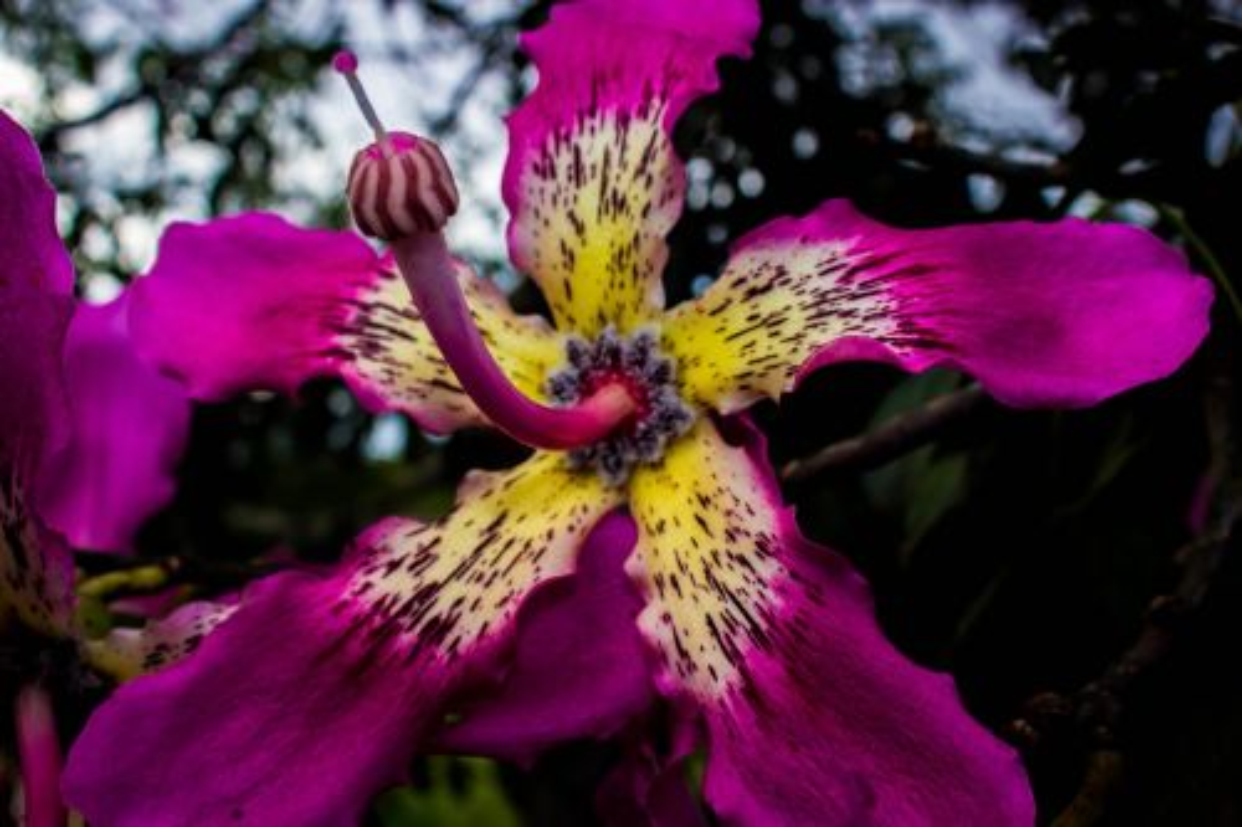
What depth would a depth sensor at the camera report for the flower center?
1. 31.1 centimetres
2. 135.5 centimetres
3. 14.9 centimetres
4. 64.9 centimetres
1. 31.1 centimetres
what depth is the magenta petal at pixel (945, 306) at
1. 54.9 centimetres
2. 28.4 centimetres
2. 28.4 centimetres
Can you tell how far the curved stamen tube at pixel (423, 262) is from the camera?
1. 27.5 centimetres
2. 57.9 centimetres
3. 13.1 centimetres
1. 27.5 centimetres
